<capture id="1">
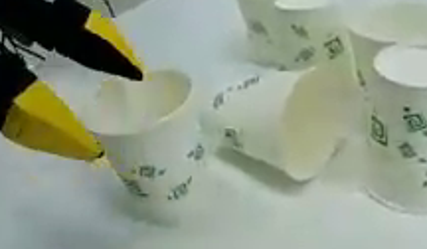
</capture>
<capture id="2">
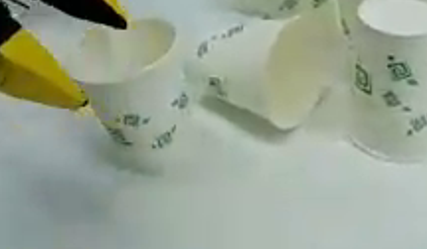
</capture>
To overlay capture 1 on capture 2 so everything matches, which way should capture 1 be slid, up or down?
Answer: Up.
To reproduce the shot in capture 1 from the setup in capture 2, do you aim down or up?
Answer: Up.
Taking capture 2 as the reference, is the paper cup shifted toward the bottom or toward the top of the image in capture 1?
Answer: Toward the bottom.
